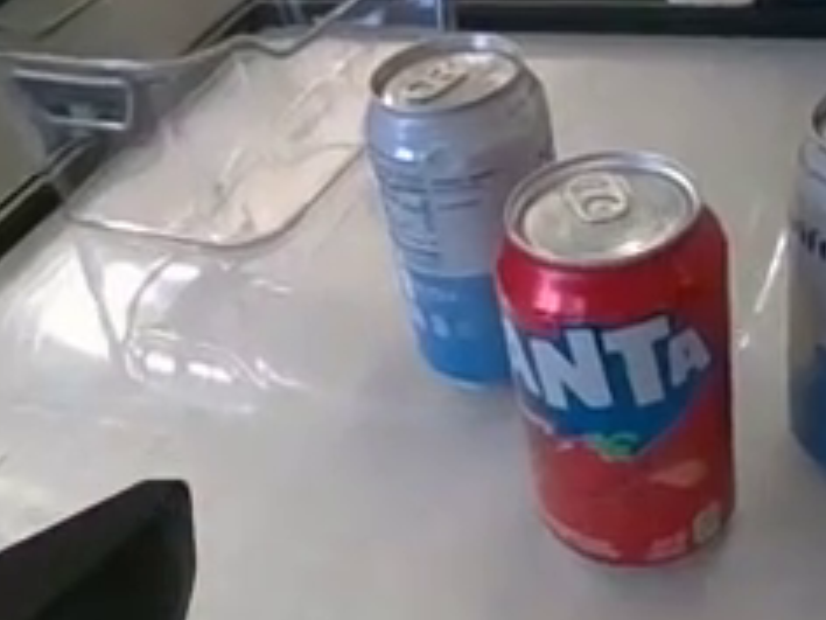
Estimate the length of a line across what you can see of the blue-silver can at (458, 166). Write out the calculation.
Real size ≈ 12.9 cm
Edge pixels: (458, 36), (458, 380)
Size in pixels = 380 - 36 = 344 px
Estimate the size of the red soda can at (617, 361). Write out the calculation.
Real size ≈ 12.3 cm
Edge pixels: (607, 156), (627, 561)
Size in pixels = √((627 - 607)² + (561 - 156)²) = 405 px
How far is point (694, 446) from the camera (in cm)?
32.7
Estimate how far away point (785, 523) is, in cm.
36.4
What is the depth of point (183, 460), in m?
0.442
